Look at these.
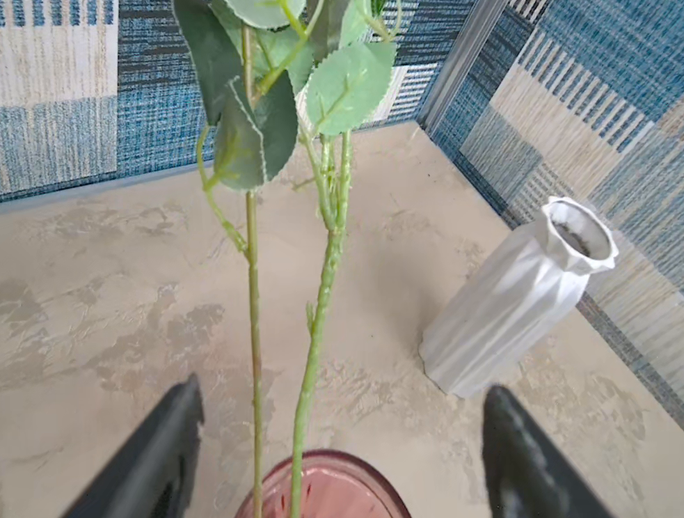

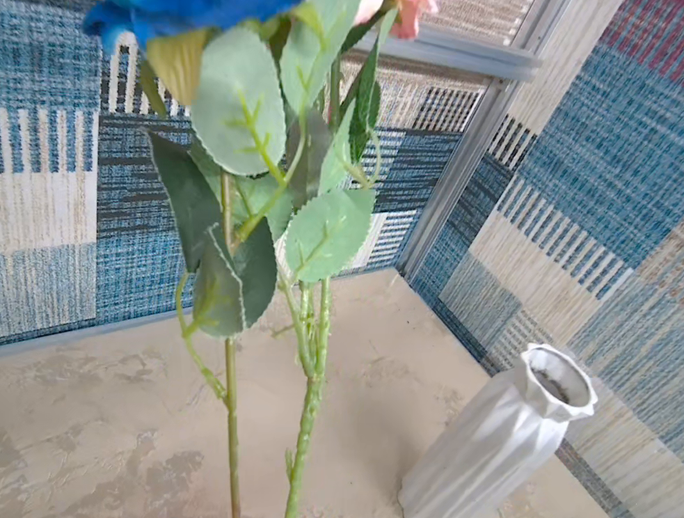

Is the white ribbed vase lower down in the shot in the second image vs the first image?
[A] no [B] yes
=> B
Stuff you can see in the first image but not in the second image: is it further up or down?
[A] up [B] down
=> B
